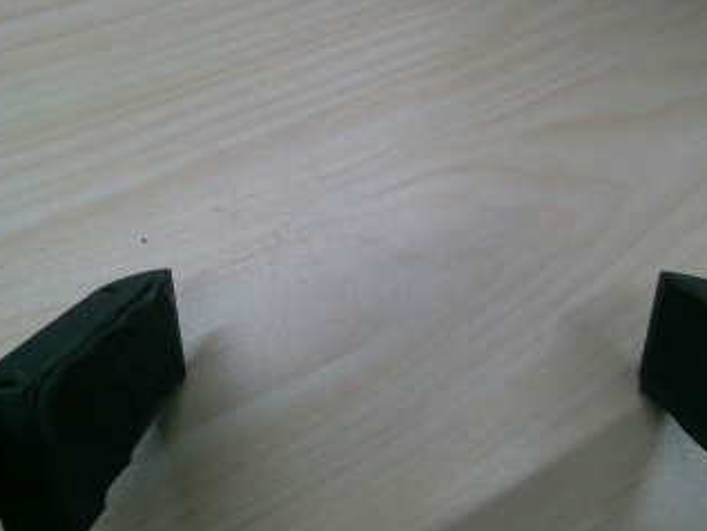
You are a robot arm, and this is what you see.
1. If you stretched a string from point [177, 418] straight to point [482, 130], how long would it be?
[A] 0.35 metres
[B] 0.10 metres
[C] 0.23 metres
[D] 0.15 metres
B
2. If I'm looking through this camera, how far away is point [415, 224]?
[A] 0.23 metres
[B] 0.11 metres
B
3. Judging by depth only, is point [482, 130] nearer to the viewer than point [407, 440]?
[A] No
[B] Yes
A
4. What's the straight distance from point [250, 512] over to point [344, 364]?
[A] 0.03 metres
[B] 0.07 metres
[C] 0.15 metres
A
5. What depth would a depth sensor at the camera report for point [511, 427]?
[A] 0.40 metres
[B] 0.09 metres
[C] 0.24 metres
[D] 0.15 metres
B
